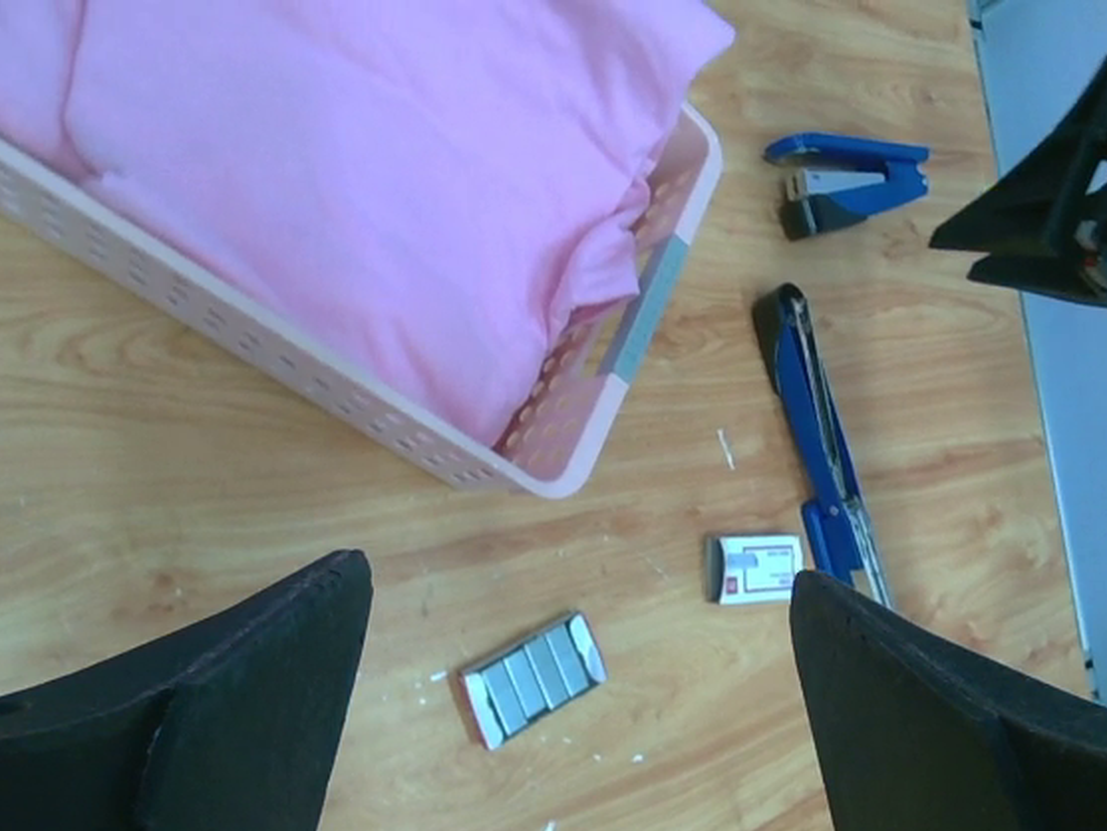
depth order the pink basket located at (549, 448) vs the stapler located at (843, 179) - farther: The stapler
